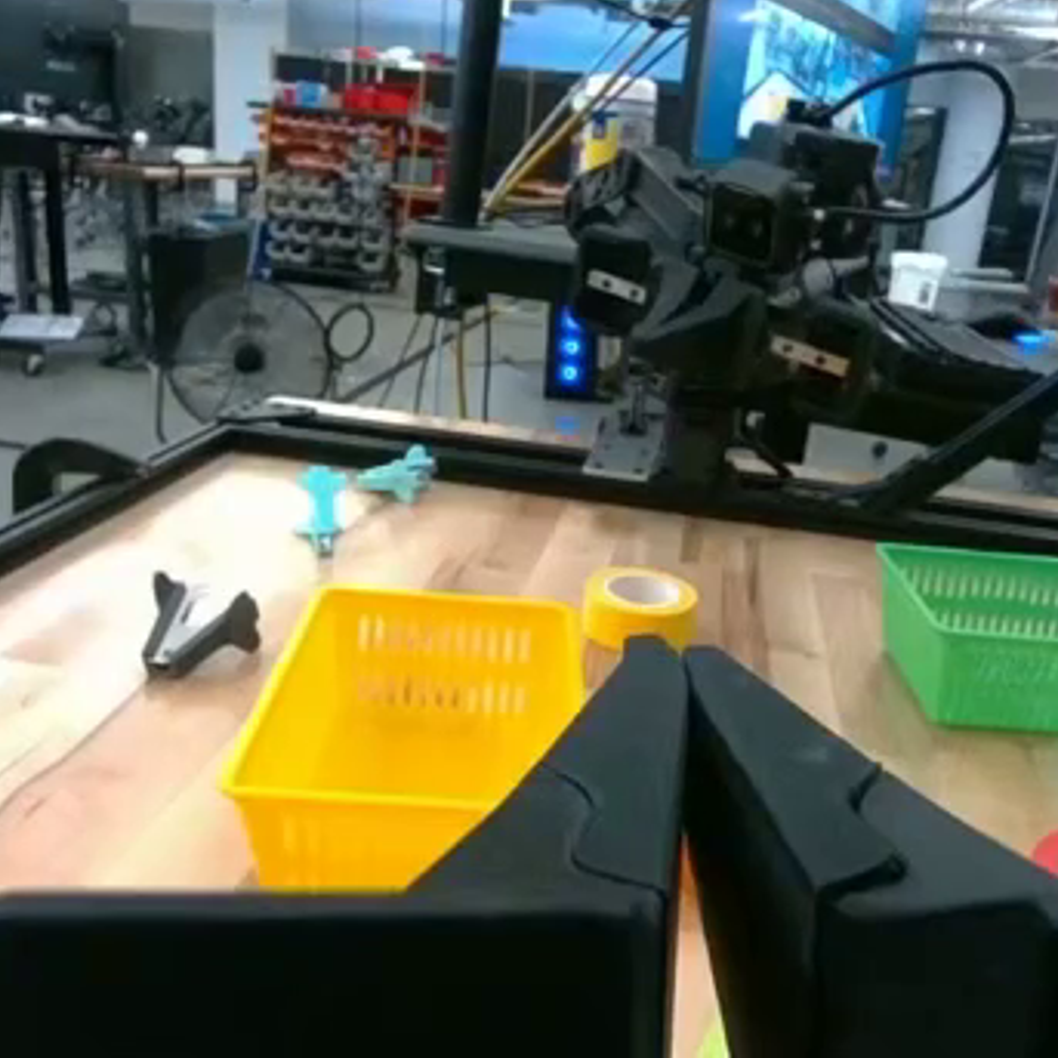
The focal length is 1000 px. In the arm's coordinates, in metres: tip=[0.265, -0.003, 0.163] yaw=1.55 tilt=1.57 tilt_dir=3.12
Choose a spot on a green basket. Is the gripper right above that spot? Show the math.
Green basket: pixel (1044, 643)
Spot straight below the gripper: below the image
Offset right in the image ≈ 0.223 m
Offset up in the image ≈ 0.336 m
Image right, in the arm's axes = (cos(yaw), sin(yaw)) = (cos(1.55), sin(1.55)) = (0.021, 1.000)
Image up, in the arm's axes = (-sin(yaw), cos(yaw)) = (-1.000, 0.021)
Move = offset right × image right + offset up × image up = 0.223 × (0.021, 1.000) + 0.336 × (-1.000, 0.021) = (-0.331, 0.230) m
Target = tip + move = (0.265, -0.003) + (-0.331, 0.230) = (-0.066, 0.227) m
Length of the move = √((-0.331)² + 0.230²) = 0.403 m
Lined up (within 0.02 m)? 0.403 ≥ 0.02, so no
